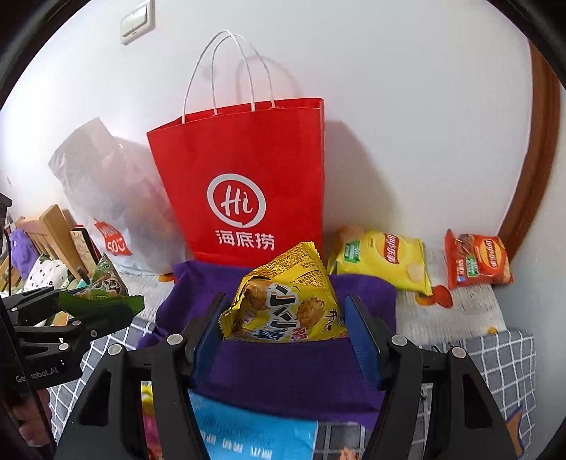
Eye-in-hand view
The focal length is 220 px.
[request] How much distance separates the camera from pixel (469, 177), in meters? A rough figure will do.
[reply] 0.29 m or so.
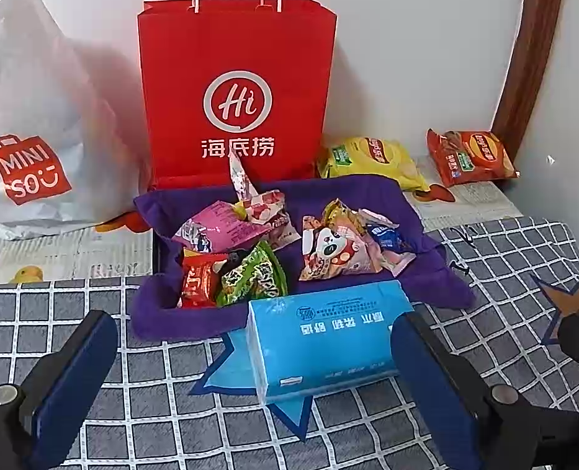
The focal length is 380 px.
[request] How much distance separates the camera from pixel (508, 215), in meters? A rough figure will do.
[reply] 0.60 m or so.
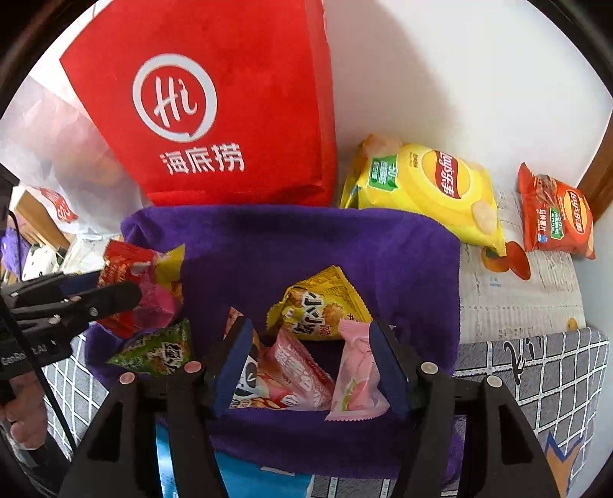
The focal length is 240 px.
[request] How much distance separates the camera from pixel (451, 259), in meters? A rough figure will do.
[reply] 0.17 m or so.
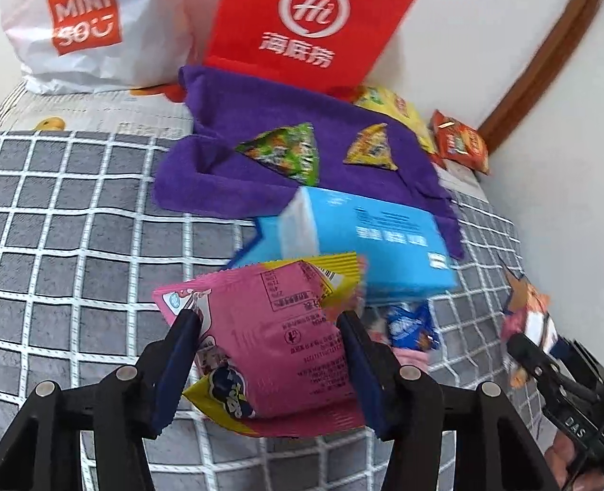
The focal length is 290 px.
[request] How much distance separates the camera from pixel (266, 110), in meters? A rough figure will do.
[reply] 0.36 m or so.
